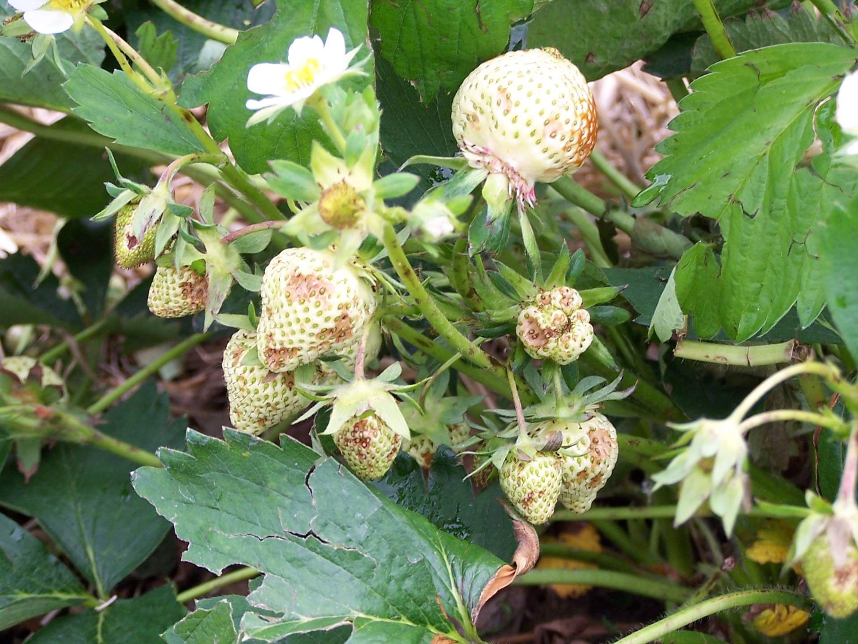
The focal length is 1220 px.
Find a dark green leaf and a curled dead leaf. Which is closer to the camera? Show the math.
Dark green leaf: pixel (764, 33), depth ≈ 29.4 cm
Curled dead leaf: pixel (518, 561), depth ≈ 24.6 cm
Depths: 24.6 < 29.4
Closer: curled dead leaf
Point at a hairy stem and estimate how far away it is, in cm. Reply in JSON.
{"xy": [607, 582], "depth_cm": 30.6}
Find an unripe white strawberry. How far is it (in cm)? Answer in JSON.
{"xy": [526, 118], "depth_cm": 23.1}
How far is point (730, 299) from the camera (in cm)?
26.0
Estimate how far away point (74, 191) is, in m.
0.363
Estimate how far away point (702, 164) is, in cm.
26.2
